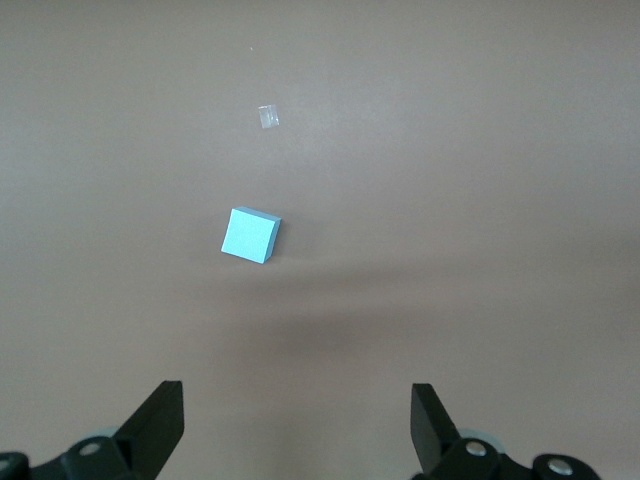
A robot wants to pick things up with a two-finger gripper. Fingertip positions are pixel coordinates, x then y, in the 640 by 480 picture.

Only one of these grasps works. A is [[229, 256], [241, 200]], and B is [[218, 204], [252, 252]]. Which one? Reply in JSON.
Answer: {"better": "A", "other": "finger_hits_object"}

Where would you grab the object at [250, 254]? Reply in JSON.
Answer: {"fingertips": [[225, 225], [279, 241]]}

